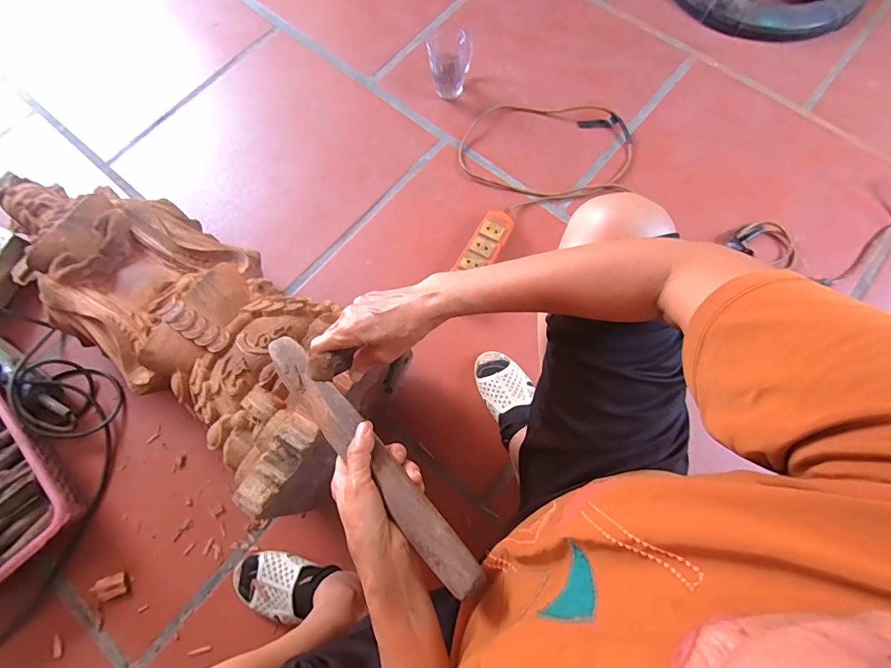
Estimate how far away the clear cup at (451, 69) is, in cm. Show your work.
Opposite edges: (440, 29), (451, 101)
Actual span ≈ 15.3 cm
Span in pixels = √((451 - 440)² + (101 - 29)²) = 73 px
Focal length ≈ 430 px
Distance from the camera = focal length · actual span / span in pixels = 430 · 15.3 / 73 = 90.1 cm
